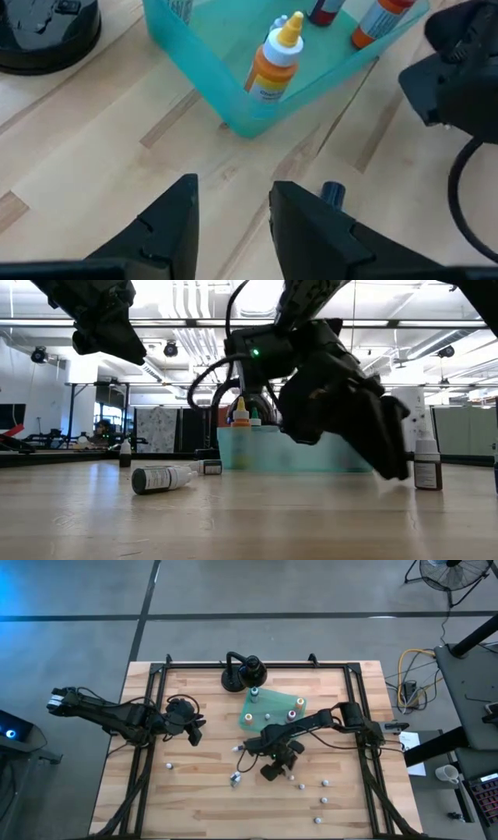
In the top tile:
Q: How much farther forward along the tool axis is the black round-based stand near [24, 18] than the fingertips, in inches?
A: 9.3
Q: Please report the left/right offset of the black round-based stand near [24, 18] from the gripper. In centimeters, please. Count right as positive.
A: -17.6
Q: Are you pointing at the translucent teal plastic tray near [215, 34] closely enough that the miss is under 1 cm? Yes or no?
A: no
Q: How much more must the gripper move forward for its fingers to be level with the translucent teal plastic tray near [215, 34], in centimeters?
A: 29.9
